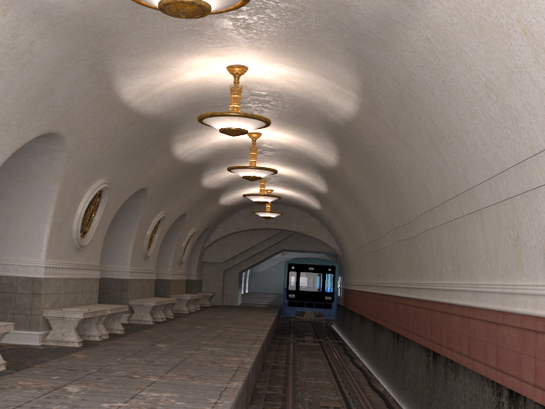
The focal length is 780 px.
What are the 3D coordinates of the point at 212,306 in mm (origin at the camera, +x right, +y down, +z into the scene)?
(-2319, 3914, 30048)

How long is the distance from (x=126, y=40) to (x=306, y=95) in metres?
3.53

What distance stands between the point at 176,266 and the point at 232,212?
5562 mm

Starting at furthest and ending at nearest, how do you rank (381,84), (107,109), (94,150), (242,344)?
1. (242,344)
2. (94,150)
3. (107,109)
4. (381,84)

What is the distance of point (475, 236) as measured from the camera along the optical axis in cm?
844

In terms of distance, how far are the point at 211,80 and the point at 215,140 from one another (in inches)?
177

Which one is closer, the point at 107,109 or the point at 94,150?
the point at 107,109

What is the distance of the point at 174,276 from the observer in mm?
23818

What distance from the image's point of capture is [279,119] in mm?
13950

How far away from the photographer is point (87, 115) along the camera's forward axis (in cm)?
1031

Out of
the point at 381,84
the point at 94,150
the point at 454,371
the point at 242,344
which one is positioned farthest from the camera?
the point at 242,344

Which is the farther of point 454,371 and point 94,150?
point 94,150

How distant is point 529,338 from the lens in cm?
659

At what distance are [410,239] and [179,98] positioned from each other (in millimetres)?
4361

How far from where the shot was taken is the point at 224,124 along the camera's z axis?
10.4 metres

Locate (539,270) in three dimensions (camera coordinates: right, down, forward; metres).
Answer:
(2.12, 0.53, 6.37)

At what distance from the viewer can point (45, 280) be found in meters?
11.3

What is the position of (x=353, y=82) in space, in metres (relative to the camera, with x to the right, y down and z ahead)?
(0.99, -1.49, 9.70)

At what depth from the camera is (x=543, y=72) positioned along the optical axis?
17.4 feet

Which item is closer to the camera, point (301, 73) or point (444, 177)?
point (444, 177)

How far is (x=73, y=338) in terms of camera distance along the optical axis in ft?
36.9

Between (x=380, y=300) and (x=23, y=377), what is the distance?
1106 centimetres

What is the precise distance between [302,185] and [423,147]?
503 inches
